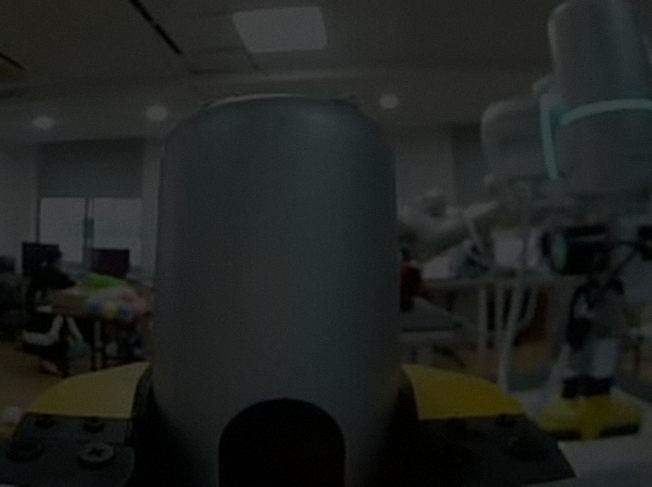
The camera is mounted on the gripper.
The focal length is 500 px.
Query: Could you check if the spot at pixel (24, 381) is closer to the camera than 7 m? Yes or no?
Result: Yes
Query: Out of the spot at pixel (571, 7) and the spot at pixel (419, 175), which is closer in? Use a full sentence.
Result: The spot at pixel (571, 7) and the spot at pixel (419, 175) differ in depth, and the closer of them is the spot at pixel (571, 7).
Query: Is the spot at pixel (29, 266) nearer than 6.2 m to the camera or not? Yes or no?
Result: Yes
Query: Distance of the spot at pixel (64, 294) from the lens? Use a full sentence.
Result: The distance from the camera to the spot at pixel (64, 294) is 2.15 m.
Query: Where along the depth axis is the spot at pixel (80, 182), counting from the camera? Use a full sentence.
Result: The spot at pixel (80, 182) has a depth from the camera of 5.18 m.
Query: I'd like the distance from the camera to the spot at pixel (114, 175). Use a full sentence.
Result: The depth of the spot at pixel (114, 175) is 5.17 m.
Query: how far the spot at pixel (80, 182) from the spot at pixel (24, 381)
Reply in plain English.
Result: Straight-line distance, the spot at pixel (80, 182) to the spot at pixel (24, 381): 2.76 m.
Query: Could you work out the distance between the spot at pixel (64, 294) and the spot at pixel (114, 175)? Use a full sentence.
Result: The distance separating the spot at pixel (64, 294) and the spot at pixel (114, 175) is roughly 3.38 m.
